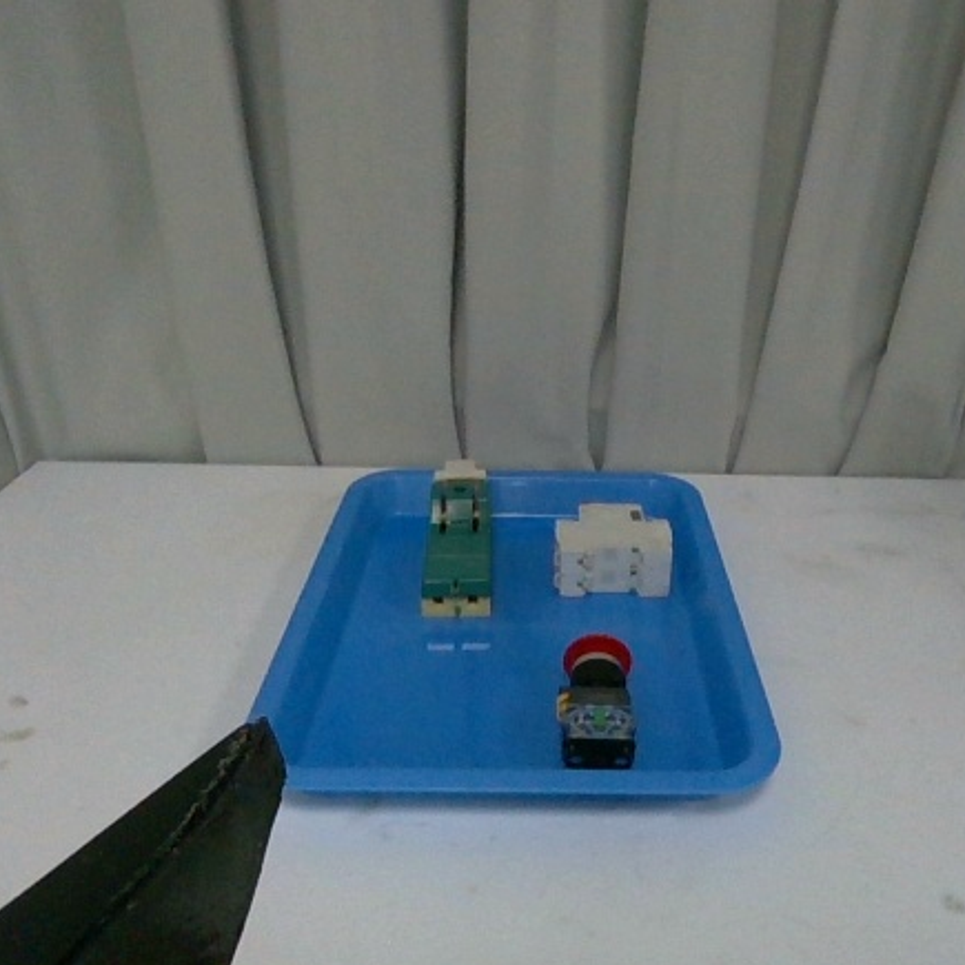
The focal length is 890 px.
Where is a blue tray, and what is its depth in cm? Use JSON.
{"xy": [384, 697], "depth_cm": 50.3}
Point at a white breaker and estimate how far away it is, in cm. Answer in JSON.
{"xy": [617, 549], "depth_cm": 57.6}
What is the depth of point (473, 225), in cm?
62.1
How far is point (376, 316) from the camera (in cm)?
66.8
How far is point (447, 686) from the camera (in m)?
0.513
